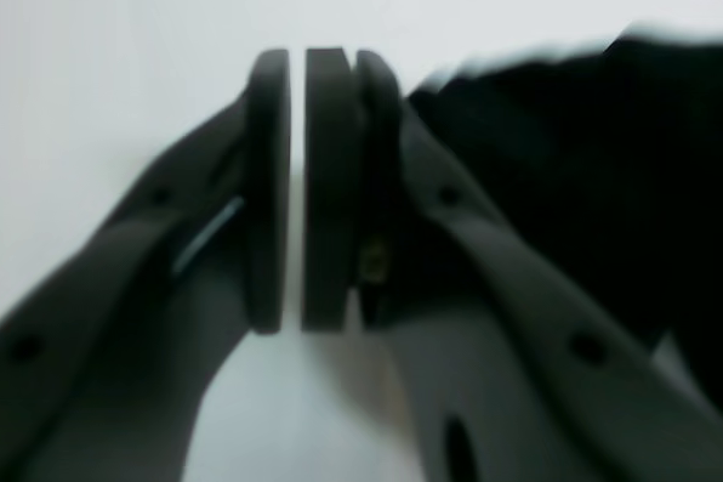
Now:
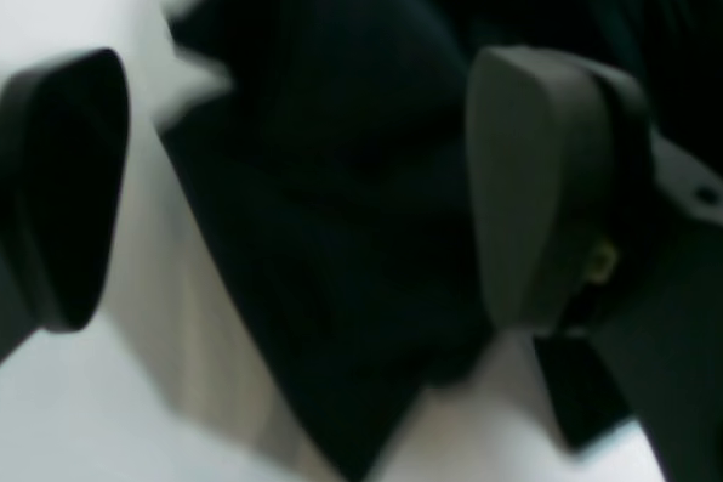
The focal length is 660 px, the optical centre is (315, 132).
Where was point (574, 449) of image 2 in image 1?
out of view
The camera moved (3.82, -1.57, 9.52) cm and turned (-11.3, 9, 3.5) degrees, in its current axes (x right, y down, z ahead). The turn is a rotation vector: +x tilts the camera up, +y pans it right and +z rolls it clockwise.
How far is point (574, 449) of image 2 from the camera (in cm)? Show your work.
Match in image 1: out of view, so can't triangulate
Estimated depth ≈ 23.6 cm
